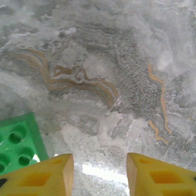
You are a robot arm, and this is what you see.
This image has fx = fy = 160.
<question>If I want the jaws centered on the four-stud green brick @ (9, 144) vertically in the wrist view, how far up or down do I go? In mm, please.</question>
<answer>up: 3</answer>
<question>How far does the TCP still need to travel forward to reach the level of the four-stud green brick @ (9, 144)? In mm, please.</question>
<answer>11</answer>
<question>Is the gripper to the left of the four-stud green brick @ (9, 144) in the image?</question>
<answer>No</answer>
